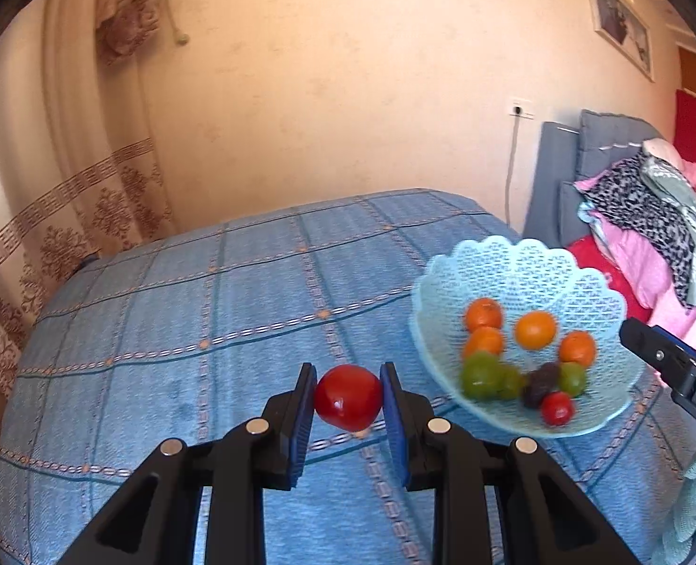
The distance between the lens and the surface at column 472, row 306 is two hundred forty-four millimetres.
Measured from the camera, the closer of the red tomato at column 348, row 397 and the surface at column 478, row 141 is the red tomato at column 348, row 397.
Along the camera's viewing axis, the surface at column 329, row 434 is one hundred ninety-three millimetres out.
